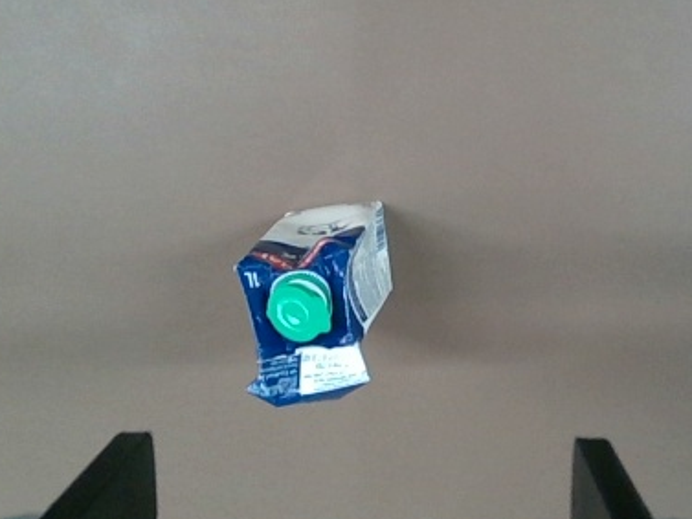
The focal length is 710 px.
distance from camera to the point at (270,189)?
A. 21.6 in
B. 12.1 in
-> A
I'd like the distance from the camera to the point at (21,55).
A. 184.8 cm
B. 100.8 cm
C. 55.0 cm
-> C
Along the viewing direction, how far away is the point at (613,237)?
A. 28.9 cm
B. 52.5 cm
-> B
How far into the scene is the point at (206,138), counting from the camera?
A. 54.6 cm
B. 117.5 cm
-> A
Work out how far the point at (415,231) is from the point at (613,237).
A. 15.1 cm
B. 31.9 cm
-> A
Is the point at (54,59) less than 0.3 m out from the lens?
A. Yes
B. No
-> B
